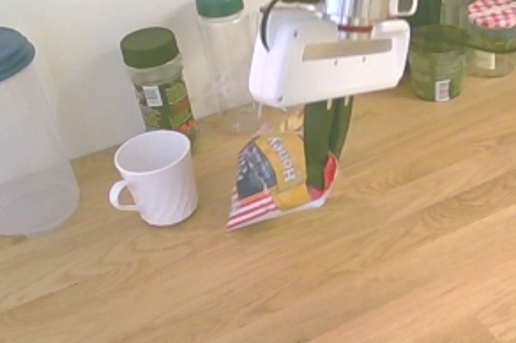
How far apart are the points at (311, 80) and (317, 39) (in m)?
0.037
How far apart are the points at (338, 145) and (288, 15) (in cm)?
15.7
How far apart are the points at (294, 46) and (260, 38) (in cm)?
2.9
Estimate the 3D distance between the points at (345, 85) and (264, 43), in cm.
11.0
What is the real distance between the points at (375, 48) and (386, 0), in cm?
6.6
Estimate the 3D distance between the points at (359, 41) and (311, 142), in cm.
11.2
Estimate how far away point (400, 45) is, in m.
0.724
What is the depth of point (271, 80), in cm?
59.9
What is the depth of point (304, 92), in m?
0.629
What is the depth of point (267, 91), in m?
0.602
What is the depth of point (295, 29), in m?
0.602
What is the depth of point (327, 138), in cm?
68.9
